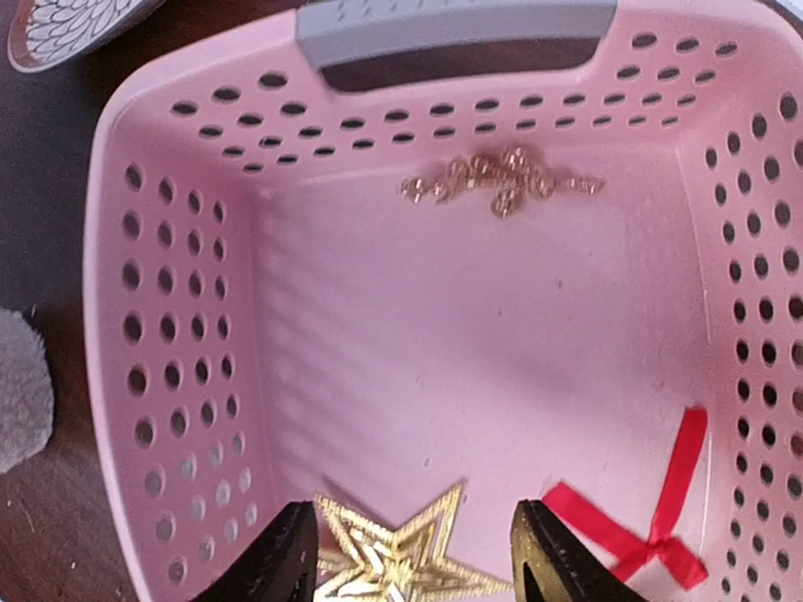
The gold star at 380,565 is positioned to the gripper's left.
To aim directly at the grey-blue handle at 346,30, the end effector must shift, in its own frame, up.
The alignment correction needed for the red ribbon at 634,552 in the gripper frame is 9.5 centimetres to the right and 6.9 centimetres down.
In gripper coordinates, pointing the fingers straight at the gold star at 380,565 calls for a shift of 1.3 centimetres to the left and 7.7 centimetres down.
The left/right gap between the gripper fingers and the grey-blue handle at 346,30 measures 1.6 centimetres to the left.
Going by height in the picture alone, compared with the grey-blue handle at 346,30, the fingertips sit lower.
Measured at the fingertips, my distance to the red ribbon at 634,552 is 11.9 centimetres.
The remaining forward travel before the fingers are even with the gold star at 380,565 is 3.4 centimetres.
